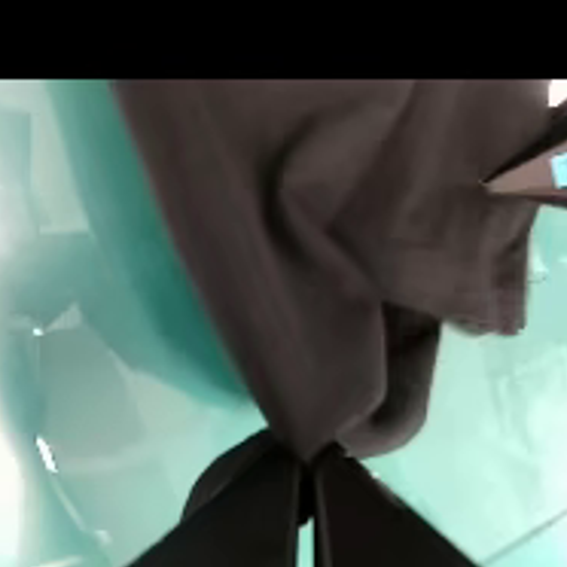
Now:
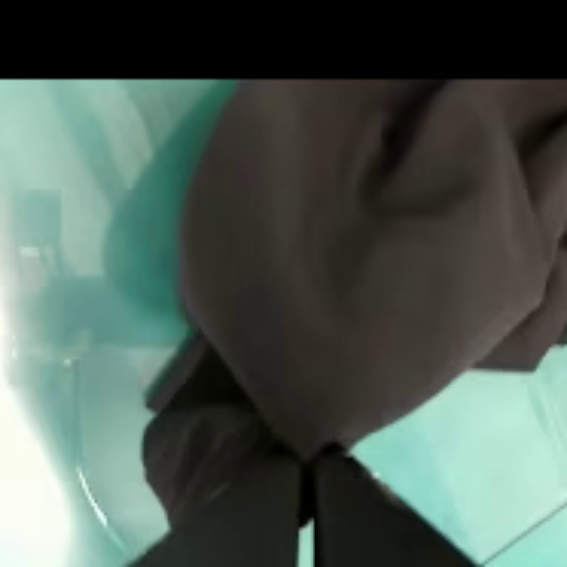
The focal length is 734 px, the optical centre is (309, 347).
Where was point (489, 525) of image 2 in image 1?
[497, 515]
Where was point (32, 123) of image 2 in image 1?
out of view
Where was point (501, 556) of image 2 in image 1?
[505, 549]
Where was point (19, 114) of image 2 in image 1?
out of view
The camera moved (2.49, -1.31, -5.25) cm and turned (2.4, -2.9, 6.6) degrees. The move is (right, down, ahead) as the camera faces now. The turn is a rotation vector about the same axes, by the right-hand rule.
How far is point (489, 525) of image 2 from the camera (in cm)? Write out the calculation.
In image 1: (497, 515)
Lens distortion: small
Corrected for the turn = (497, 515) rotated by (-2.4, 2.9, -6.6) degrees = (560, 525)
Shift in x = 560 - 489 = 71 px
Pixels from centre = 560 - 309 = 251 px
Depth = (focal length * move right - pixels from centre * move ahead) / shift = (734 * 2.49 - 251 * (-5.25)) / 71 = (1827.66 - (-1317.75)) / 71 = 3145.41 / 71 = 44.3 cm
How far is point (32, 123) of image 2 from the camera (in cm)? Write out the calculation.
In image 1: out of view, so can't triangulate
Depth: about 32.7 cm
